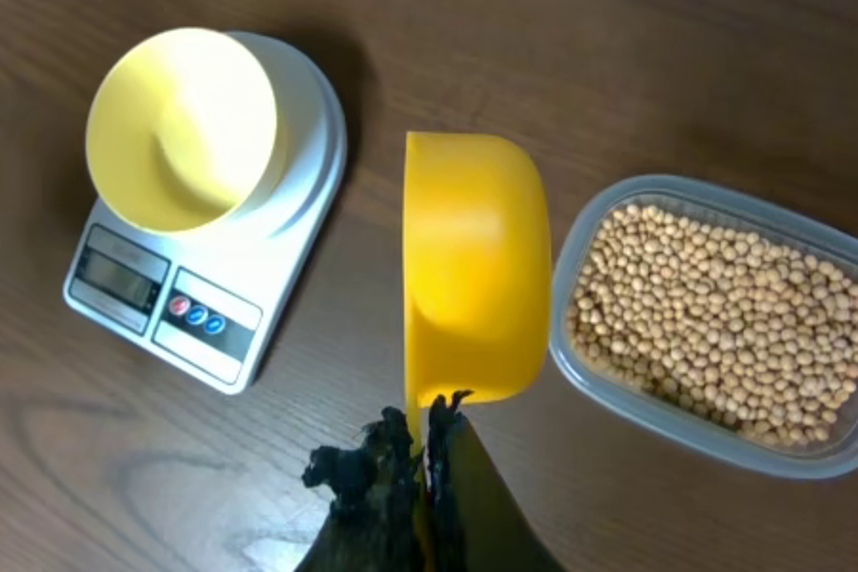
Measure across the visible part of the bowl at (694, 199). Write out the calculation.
Physical span ≈ 12.2 cm
Edge pixels: (685, 445), (780, 208)
Apparent span = √((780 − 685)² + (445 − 208)²) = 255 px
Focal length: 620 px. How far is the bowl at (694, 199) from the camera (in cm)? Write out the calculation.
Depth = focal length × physical span ÷ apparent span = 620 × 12.2 ÷ 255 = 29.7 cm
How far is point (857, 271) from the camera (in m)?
0.291
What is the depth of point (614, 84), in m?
0.385
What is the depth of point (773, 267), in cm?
30.3
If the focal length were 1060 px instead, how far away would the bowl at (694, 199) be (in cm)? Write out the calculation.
Depth = focal length × physical span ÷ apparent span = 1060 × 12.2 ÷ 255 = 50.7 cm
